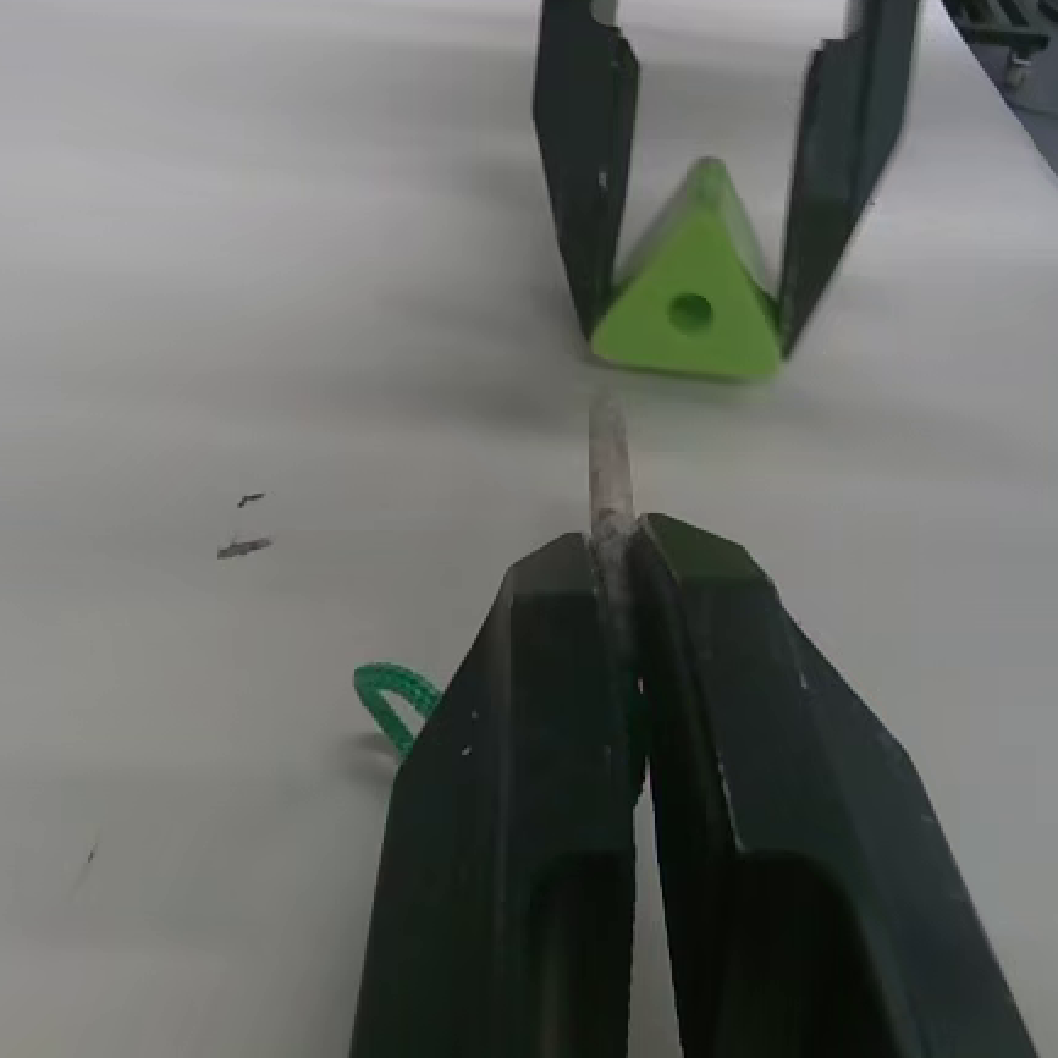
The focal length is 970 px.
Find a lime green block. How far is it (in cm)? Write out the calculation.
Pixel: (690, 311)
Endpoints: (638, 248), (770, 314)
Size in the image = √((770 − 638)² + (314 − 248)²) = 148 px
True size ≈ 2.5 cm
Distance = focal length × true size ÷ size in the image = 970 × 2.5 ÷ 148 = 16.4 cm
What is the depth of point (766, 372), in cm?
16.9
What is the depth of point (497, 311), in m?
0.185
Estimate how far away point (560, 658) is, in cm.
7.2
